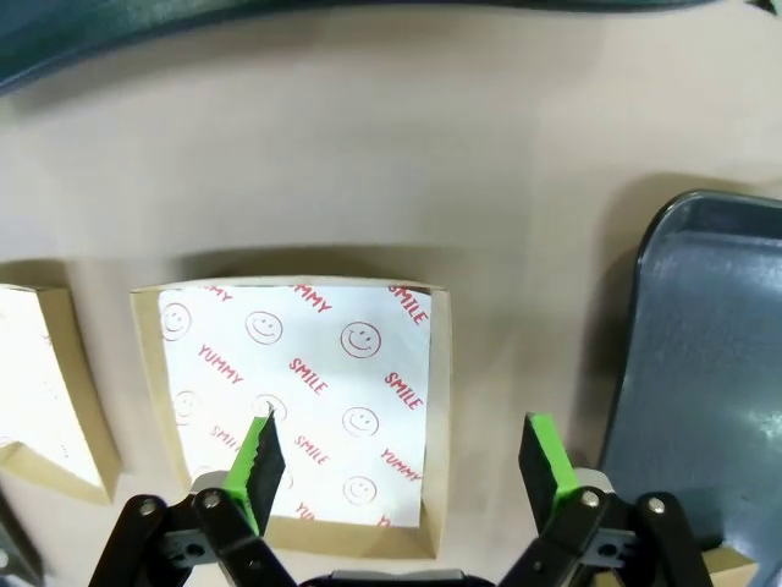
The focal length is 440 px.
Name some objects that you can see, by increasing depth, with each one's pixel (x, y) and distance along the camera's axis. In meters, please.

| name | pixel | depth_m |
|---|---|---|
| black plastic tray | [697, 416] | 0.190 |
| white printed paper | [343, 371] | 0.202 |
| cardboard box | [313, 536] | 0.221 |
| white printed paper | [37, 412] | 0.236 |
| cardboard box | [54, 433] | 0.240 |

